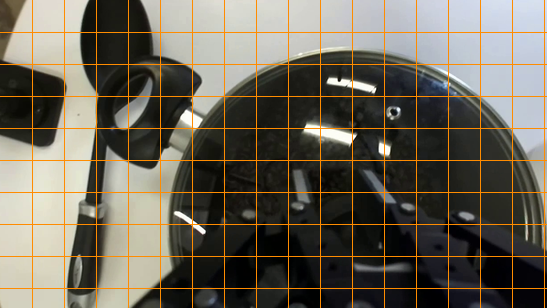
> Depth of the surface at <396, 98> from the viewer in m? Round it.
0.23 meters.
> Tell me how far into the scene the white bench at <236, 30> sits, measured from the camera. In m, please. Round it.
0.33 meters.
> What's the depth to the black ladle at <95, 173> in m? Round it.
0.33 meters.
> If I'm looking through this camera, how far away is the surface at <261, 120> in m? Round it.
0.24 meters.
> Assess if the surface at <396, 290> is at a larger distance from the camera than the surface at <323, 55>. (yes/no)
No.
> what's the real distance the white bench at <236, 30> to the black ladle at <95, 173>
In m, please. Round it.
0.20 meters.
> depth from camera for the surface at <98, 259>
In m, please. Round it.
0.35 meters.
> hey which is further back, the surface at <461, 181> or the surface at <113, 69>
The surface at <113, 69>.
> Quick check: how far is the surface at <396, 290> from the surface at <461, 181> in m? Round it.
0.17 meters.
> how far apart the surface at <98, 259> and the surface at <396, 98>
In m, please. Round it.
0.33 meters.
